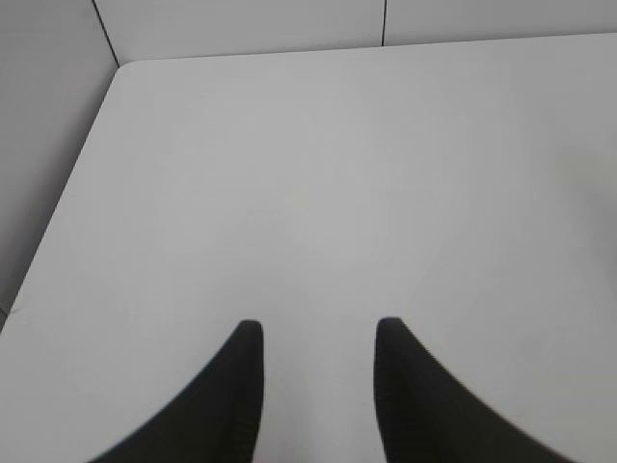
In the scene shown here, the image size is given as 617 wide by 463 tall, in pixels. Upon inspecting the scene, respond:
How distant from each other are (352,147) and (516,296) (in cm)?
24.6

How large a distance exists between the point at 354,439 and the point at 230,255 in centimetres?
20.0

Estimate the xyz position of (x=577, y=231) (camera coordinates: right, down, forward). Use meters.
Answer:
(0.254, 0.015, 0.452)

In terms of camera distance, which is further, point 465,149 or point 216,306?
point 465,149

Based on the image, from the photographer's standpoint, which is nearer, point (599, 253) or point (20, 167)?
point (599, 253)

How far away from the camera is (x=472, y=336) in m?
0.386

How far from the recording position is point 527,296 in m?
0.408

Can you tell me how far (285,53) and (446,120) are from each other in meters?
0.275

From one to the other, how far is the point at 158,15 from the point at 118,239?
1.226 ft

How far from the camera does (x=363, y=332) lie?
394mm

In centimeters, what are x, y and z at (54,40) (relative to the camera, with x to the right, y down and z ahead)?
(-30.3, -20.9, 57.1)

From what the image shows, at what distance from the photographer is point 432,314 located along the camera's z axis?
0.401 meters

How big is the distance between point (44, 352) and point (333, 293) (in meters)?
0.246

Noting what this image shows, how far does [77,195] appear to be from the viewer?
0.525 m

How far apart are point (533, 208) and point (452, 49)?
32.0cm

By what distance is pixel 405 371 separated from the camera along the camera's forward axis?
0.091 meters

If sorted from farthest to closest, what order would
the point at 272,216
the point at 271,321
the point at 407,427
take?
the point at 272,216
the point at 271,321
the point at 407,427

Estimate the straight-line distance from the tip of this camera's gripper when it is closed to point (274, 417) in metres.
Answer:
0.259

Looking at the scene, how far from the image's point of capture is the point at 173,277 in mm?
442

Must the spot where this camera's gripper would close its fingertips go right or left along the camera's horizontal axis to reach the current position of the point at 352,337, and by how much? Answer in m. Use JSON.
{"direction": "right", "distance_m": 0.033}

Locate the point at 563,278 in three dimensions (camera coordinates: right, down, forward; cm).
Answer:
(22.3, 5.5, 41.8)

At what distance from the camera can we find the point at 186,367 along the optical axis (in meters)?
0.381

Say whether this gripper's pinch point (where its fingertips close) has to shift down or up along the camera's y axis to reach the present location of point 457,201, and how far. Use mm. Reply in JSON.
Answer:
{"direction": "up", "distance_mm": 50}

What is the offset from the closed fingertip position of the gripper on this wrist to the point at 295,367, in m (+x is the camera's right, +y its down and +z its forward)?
(-0.013, 0.084, 0.256)

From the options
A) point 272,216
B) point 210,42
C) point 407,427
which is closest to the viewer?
point 407,427

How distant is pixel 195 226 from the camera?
484 millimetres

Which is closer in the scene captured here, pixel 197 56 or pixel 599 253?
pixel 599 253
